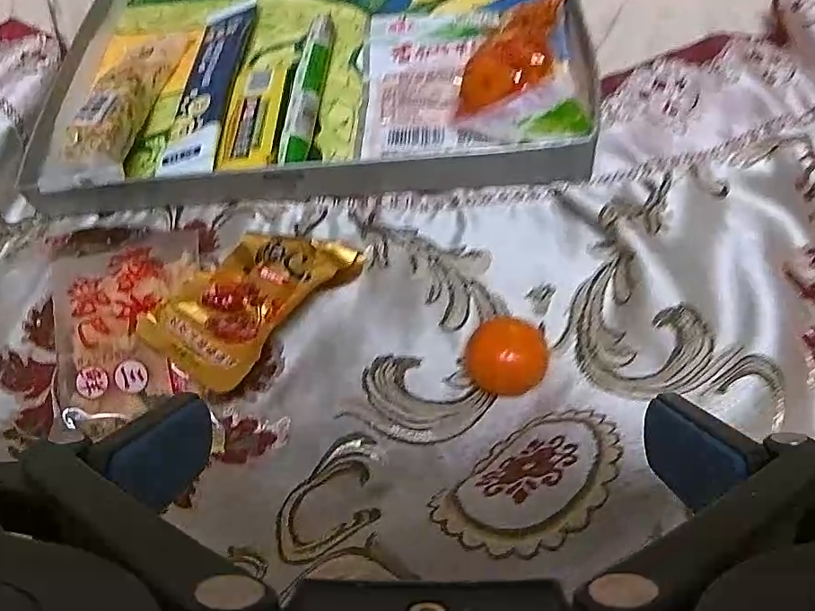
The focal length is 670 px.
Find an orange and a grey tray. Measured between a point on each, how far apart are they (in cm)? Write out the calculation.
Orange: at (507, 353), depth ≈ 26.3 cm
Grey tray: at (532, 163), depth ≈ 34.1 cm
Offset across the image ≈ 8.7 cm
Depth offset = 34.1 − 26.3 = 7.8 cm
Distance = √(offset across the image² + depth offset²) = √(8.7² + 7.8²) = 11.7 cm
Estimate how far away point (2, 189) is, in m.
0.380
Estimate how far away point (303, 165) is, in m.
0.345
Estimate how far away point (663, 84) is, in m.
0.373
